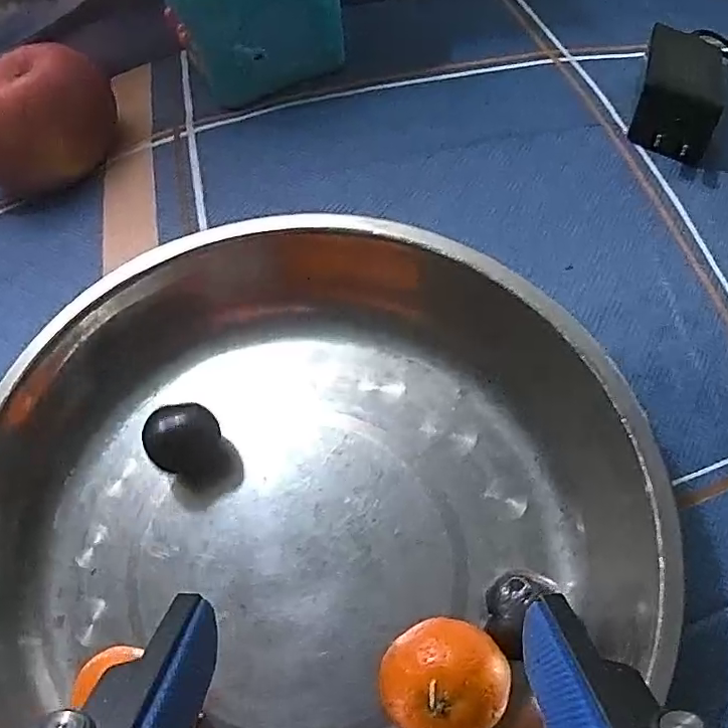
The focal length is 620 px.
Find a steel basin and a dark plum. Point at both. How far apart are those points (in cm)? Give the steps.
Steel basin: pixel (610, 401), depth ≈ 17.0 cm
Dark plum: pixel (180, 438), depth ≈ 19.1 cm
Difference in the image plane ≈ 13.1 cm
Depth difference = 19.1 - 17.0 = 2.1 cm
Distance = √(difference in the image plane² + depth difference²) = √(13.1² + 2.1²) = 13.3 cm
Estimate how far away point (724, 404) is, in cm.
19.7
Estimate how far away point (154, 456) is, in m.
0.193
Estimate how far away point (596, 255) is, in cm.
22.2
